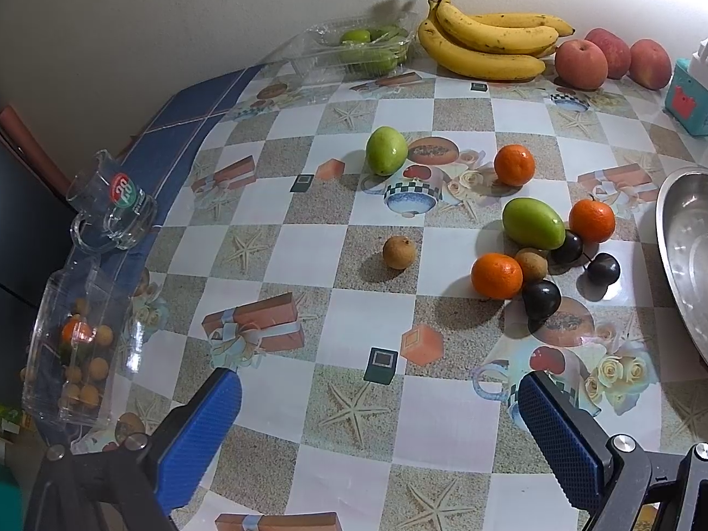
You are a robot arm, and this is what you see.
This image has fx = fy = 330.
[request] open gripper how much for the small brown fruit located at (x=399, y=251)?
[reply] 1 in.
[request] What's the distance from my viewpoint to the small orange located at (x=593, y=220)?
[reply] 8 in.
